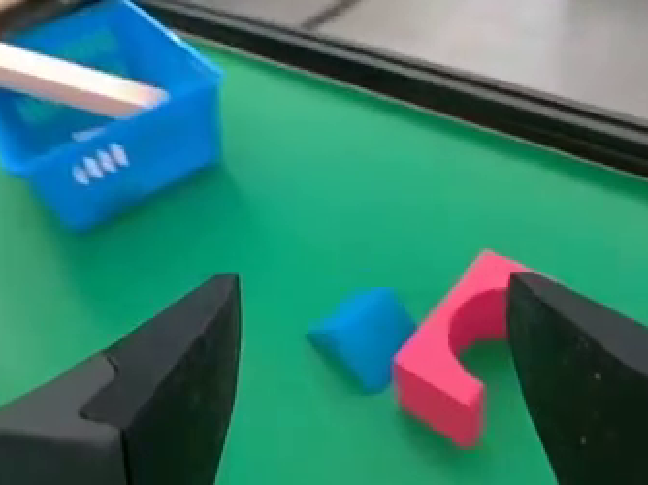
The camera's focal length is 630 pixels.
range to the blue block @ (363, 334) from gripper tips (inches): 5
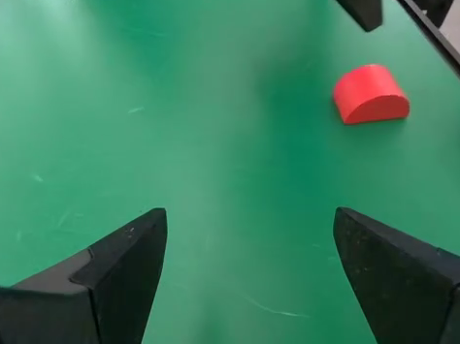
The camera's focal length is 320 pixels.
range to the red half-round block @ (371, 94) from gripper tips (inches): 5
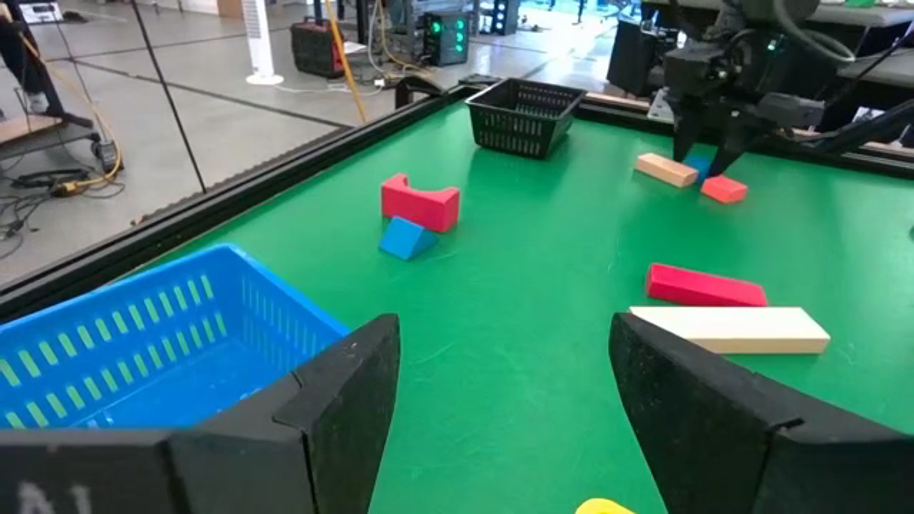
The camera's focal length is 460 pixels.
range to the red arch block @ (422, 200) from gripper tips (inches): 11
